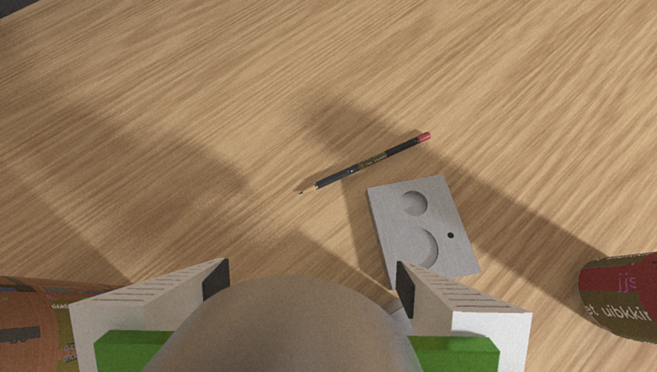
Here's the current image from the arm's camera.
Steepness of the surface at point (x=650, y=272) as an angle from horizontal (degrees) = 90
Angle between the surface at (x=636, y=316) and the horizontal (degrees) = 90
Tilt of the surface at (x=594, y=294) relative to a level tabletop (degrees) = 90
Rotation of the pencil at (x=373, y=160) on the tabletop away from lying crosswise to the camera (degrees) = 25
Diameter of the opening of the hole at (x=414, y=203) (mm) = 21
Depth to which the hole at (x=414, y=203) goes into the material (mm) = 6
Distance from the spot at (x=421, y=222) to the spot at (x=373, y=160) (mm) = 68
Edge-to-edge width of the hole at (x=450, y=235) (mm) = 5
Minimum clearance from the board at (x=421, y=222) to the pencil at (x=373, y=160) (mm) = 21
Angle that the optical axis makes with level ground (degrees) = 68
